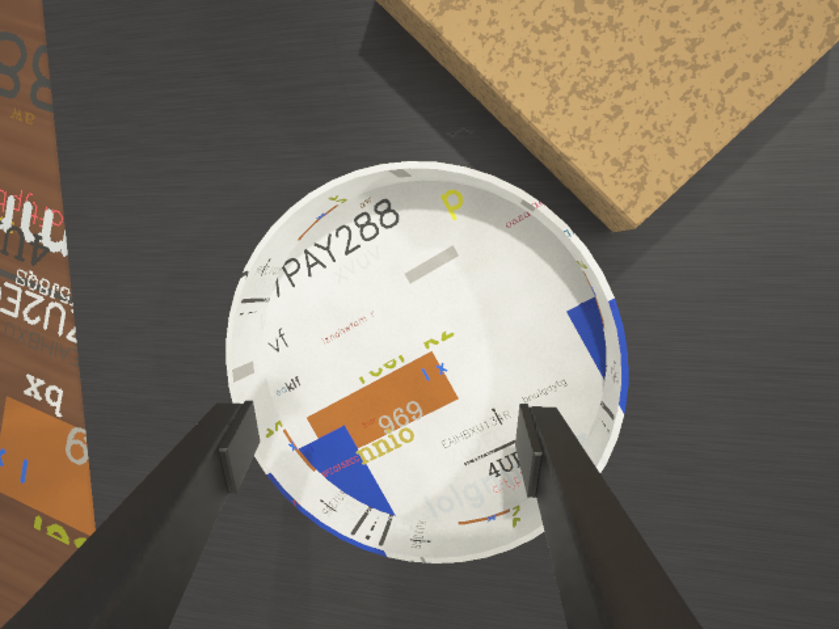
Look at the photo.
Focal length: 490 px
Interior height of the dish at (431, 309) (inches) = 0.8 in
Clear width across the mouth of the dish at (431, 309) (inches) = 5.1 in
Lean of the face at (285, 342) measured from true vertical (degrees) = 90°
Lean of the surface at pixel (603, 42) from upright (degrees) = 90°
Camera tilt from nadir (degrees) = 14°
